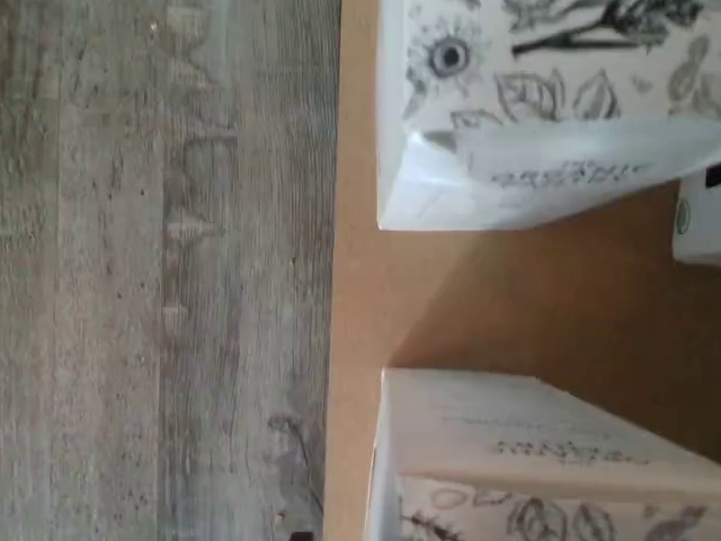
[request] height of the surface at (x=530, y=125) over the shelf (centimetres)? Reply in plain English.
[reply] Measured up from the shelf, the surface at (x=530, y=125) is at 18.5 cm.
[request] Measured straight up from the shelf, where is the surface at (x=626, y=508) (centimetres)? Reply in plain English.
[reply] Relative to the shelf, the height of the surface at (x=626, y=508) is 18.8 cm.
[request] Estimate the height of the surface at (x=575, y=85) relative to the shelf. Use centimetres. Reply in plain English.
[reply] The surface at (x=575, y=85) is 18.6 cm above the shelf.
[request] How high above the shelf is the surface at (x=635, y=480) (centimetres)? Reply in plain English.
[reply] Relative to the shelf, the height of the surface at (x=635, y=480) is 17.9 cm.
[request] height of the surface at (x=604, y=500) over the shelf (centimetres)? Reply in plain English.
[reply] Relative to the shelf, the height of the surface at (x=604, y=500) is 18.7 cm.
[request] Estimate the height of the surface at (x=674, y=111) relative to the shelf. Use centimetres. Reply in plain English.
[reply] Relative to the shelf, the height of the surface at (x=674, y=111) is 18.7 cm.
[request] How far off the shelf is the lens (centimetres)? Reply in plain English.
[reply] The lens's height over the shelf is 29.4 cm.
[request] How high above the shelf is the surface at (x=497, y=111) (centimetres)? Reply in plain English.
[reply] Relative to the shelf, the height of the surface at (x=497, y=111) is 18.5 cm.
